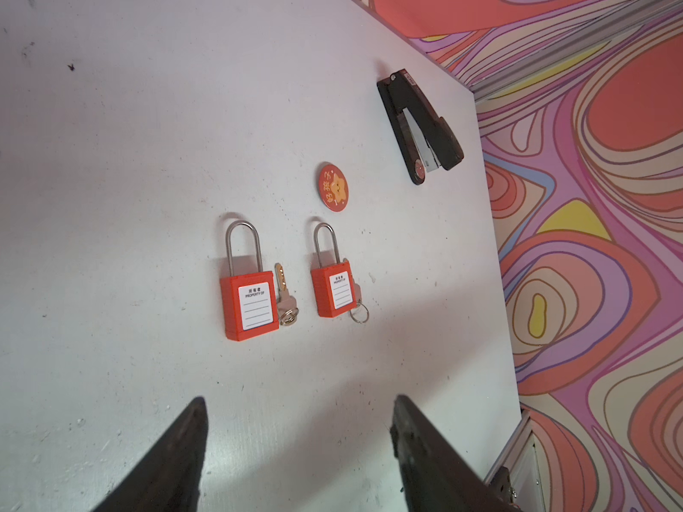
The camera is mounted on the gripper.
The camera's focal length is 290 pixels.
(1) In the picture, would the padlock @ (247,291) be moved right or left to get to the black stapler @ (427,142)?
[A] left
[B] right
Solution: B
(2) In which horizontal direction in the image must the round red badge be moved to line up with the gripper?
[A] left
[B] right
Solution: A
(3) Would carrying the padlock to the black stapler move it farther from the camera or closer to the camera?
[A] closer
[B] farther
Solution: B
(4) Going by the image alone, is the black stapler on the right or the left of the key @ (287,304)?
[A] left
[B] right
Solution: B
(5) Tell me whether the key has to head closer to the camera or farther from the camera to reach the black stapler.
[A] closer
[B] farther
Solution: B
(6) To get the round red badge onto the key, is the required image direction down or up?
[A] down
[B] up
Solution: A
(7) Should the black stapler go down or up in the frame in order to reach the padlock?
[A] up
[B] down
Solution: B
